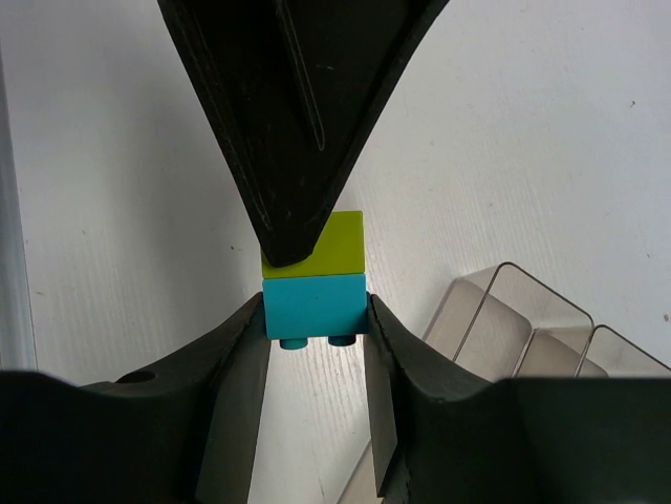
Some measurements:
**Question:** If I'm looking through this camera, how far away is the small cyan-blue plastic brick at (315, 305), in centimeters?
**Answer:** 12.5 centimeters

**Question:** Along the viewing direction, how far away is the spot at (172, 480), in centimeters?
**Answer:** 6.4 centimeters

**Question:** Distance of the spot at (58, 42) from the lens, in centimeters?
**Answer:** 29.3 centimeters

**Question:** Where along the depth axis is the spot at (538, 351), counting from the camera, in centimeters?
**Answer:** 32.3 centimeters

